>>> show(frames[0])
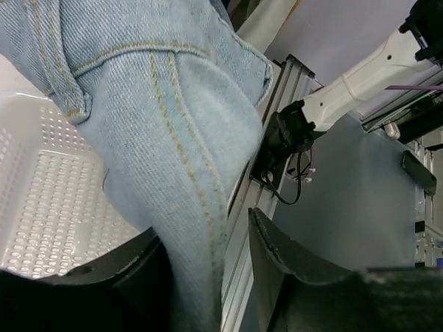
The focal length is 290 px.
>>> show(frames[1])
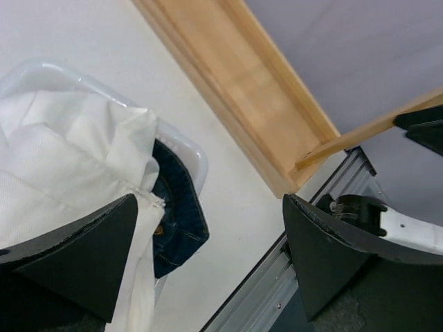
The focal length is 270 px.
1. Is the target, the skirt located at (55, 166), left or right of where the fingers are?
Left.
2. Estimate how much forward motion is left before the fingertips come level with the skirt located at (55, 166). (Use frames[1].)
Approx. 6.6 centimeters.
